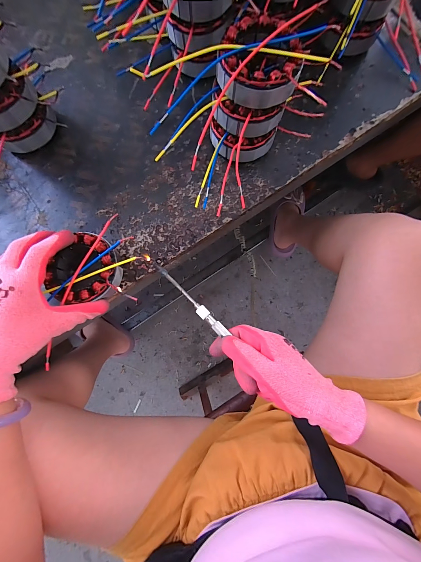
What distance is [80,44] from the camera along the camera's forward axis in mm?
388

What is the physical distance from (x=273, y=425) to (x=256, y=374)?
0.140 m

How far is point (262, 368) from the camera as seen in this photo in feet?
0.771

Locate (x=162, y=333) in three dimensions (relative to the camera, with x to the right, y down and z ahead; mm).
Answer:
(-168, 185, 865)

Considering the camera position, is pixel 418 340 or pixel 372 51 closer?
pixel 418 340

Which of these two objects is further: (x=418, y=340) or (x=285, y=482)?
(x=418, y=340)

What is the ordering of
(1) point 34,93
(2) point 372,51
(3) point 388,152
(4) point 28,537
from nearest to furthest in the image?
(4) point 28,537
(1) point 34,93
(2) point 372,51
(3) point 388,152

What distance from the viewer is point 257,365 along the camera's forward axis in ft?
0.778

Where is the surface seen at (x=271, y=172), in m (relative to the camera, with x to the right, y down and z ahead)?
(0.085, -0.152, 0.346)

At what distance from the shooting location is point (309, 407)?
0.221 metres

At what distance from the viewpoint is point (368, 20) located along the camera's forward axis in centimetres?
33.2

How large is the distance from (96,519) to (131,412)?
58.8 cm

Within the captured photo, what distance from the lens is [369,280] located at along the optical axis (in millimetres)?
323

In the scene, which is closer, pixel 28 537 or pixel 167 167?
pixel 28 537

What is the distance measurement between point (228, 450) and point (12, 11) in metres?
0.747

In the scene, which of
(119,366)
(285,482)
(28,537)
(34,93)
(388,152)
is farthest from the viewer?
(119,366)

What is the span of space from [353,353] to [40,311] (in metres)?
0.381

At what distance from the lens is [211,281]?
2.902 feet

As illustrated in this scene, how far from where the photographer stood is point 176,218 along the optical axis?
13.27 inches

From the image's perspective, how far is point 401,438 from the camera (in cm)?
22.2

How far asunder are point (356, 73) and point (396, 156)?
365mm

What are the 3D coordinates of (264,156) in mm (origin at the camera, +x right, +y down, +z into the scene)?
(77, -177, 351)

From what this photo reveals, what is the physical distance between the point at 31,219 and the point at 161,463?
381 mm
